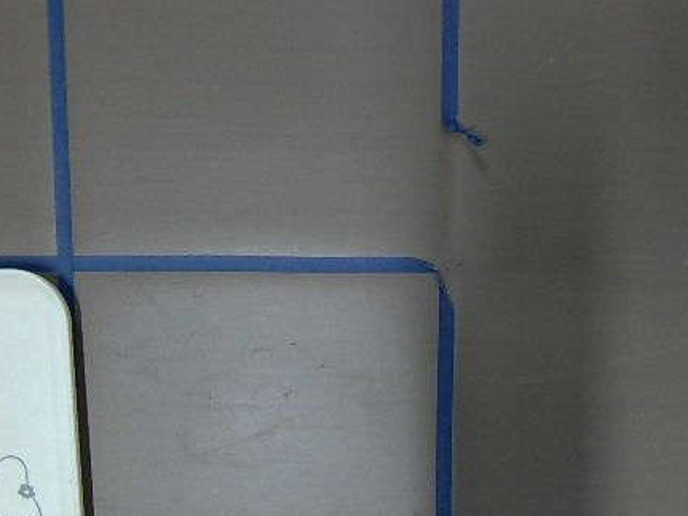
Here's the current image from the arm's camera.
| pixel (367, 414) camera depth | 47.3 centimeters |
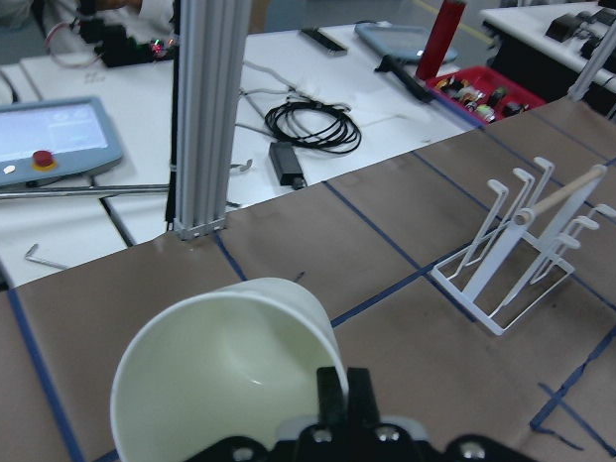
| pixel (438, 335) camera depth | 61.8 centimeters |
